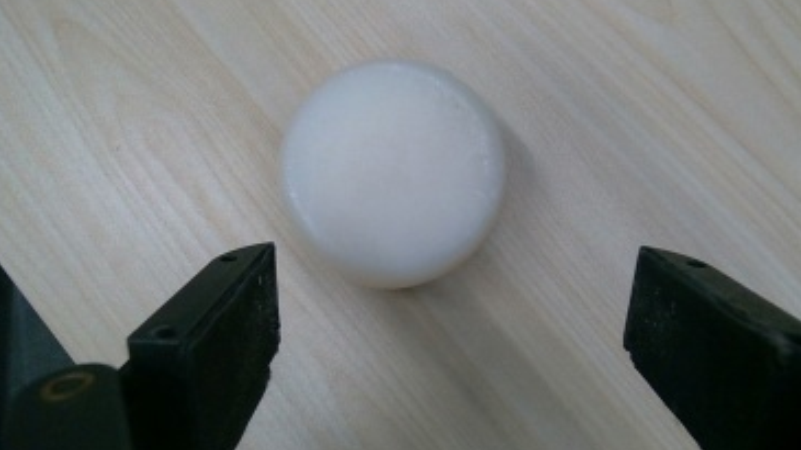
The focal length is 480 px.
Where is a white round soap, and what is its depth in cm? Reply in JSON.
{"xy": [393, 163], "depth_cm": 13.0}
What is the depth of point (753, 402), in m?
0.066
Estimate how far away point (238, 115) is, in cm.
16.9
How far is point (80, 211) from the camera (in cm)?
16.8
